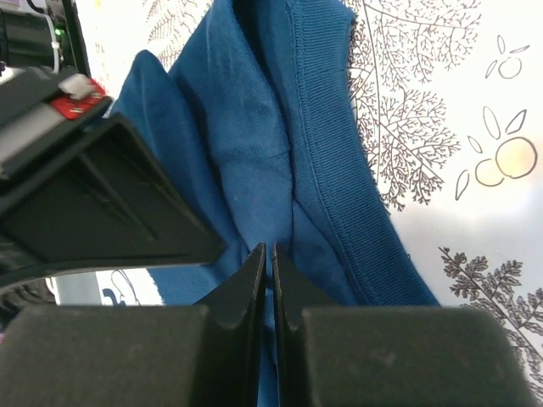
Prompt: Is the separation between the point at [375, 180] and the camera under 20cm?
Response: yes

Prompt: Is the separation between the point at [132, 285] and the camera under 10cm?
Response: no

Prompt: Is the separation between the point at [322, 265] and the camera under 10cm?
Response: no

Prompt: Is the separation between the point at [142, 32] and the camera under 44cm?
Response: yes

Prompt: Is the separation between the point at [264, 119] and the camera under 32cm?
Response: yes

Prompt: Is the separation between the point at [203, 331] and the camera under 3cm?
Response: no

